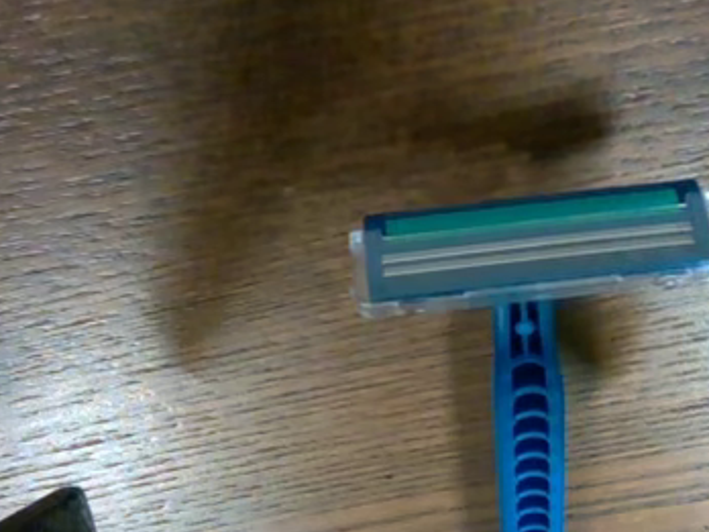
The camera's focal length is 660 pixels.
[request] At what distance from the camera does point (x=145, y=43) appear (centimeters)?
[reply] Approximately 8.5 cm.
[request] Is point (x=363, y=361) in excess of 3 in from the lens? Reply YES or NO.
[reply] YES
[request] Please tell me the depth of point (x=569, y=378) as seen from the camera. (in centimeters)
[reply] Somewhere near 10.5 cm.
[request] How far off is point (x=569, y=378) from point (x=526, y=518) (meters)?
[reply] 0.027 m or so.
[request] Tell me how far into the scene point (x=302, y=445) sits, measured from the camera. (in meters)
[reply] Approximately 0.117 m.
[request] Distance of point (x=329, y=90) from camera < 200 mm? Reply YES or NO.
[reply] YES
